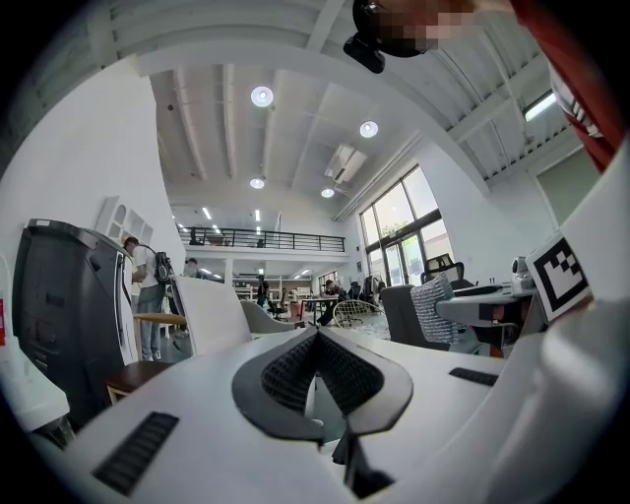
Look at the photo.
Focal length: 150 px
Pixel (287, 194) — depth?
6.37 m.
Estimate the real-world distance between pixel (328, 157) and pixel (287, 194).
2.40 m.
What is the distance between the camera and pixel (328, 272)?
7.52 m.
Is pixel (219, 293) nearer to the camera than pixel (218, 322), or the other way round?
Pixel (218, 322).
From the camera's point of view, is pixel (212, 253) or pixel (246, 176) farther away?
Pixel (246, 176).
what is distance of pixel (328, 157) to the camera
4.99 m.
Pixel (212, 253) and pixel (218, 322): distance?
5.65 m.
